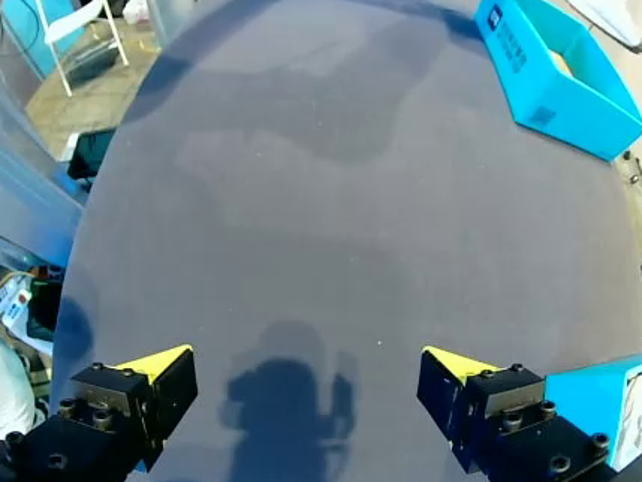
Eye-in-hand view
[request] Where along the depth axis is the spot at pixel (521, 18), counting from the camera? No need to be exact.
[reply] 0.38 metres
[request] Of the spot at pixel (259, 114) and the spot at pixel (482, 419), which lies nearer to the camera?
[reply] the spot at pixel (482, 419)
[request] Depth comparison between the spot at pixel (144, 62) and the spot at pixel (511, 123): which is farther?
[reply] the spot at pixel (144, 62)
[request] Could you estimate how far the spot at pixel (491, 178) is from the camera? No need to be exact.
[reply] 0.40 metres
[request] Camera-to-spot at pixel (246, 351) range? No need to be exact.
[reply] 0.31 metres
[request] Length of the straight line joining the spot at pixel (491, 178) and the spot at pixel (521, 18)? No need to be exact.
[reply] 0.33 metres
